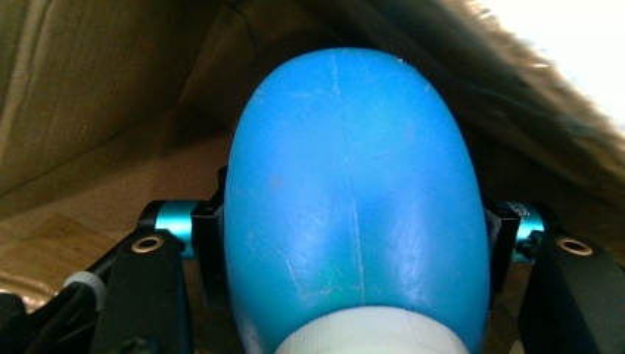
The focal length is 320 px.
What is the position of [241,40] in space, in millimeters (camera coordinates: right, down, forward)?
(-44, -85, 198)

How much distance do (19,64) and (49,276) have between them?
0.046 meters

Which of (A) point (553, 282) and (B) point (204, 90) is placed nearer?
(A) point (553, 282)

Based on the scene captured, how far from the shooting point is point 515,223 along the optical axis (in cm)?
8.0

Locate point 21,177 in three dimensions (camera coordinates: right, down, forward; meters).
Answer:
(-0.078, 0.000, 0.085)

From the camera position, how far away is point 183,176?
142 millimetres

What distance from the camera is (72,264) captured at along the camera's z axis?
0.248 ft

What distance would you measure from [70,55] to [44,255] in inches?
1.98

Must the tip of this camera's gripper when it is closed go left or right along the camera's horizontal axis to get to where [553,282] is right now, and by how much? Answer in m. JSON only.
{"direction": "right", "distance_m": 0.039}

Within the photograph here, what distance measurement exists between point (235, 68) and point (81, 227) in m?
0.142

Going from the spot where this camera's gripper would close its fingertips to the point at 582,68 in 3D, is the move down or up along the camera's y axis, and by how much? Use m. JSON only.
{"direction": "up", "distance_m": 0.019}

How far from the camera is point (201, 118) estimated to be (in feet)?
0.679

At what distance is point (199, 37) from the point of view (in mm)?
183

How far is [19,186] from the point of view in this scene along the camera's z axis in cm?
8.6

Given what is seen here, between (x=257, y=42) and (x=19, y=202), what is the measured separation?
15.3 centimetres

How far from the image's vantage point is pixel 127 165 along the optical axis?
0.123m

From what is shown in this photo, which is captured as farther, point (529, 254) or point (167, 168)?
point (167, 168)

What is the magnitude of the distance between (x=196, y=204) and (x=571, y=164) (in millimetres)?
98

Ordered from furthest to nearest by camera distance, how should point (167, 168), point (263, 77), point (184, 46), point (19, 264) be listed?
point (263, 77) > point (184, 46) > point (167, 168) > point (19, 264)

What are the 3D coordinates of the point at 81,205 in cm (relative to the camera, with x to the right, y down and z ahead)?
(-6.9, 0.9, 9.5)

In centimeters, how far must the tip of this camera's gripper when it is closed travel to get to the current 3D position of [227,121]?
13.1

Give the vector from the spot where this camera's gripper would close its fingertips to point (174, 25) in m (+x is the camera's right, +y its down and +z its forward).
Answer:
(-0.071, -0.069, 0.029)

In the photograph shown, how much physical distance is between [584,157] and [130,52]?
135mm

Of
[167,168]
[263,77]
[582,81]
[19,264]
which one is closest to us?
[582,81]

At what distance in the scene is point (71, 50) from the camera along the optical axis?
8.1 cm

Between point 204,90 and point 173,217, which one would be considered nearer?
point 173,217

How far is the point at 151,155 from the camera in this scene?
139mm
